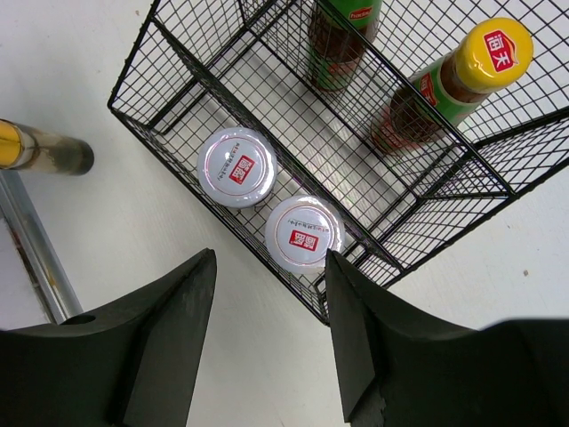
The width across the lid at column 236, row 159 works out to 5.9 cm.
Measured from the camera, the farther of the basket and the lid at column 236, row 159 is the basket.
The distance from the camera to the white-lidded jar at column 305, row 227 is 26.2 cm.
